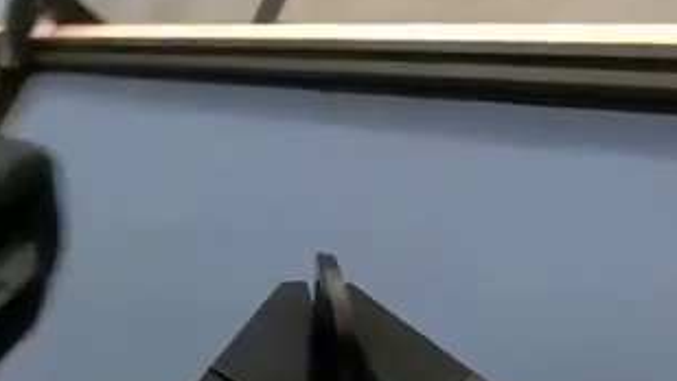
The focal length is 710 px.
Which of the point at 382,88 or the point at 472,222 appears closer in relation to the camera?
the point at 472,222

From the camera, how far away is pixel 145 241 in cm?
37.5

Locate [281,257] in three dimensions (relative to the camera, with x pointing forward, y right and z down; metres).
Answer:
(0.332, -0.027, 0.031)

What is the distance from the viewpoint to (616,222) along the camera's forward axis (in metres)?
0.273

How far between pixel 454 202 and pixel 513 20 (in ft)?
4.054

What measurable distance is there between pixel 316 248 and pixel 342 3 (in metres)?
1.459

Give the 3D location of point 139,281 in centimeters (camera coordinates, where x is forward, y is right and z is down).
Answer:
(36.4, -10.5, 4.8)

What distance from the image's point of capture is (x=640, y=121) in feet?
0.943

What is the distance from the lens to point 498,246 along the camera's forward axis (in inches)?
11.36

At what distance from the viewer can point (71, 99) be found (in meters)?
0.468

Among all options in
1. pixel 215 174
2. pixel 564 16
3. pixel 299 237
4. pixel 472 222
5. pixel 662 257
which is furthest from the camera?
pixel 564 16

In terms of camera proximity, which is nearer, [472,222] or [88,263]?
[472,222]

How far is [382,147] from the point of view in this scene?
1.101 feet

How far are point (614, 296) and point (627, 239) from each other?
0.073 ft

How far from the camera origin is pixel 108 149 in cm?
42.4

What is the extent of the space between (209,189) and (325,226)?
0.254 ft

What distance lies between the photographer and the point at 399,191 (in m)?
0.320

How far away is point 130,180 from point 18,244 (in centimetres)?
25.3

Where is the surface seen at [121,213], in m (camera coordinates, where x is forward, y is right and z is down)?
(0.394, -0.124, 0.013)

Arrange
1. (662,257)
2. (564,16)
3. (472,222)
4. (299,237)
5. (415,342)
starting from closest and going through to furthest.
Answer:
(415,342), (662,257), (472,222), (299,237), (564,16)

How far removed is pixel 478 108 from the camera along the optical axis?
32.2cm

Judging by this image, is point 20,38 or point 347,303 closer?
point 347,303

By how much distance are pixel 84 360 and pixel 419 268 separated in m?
0.183
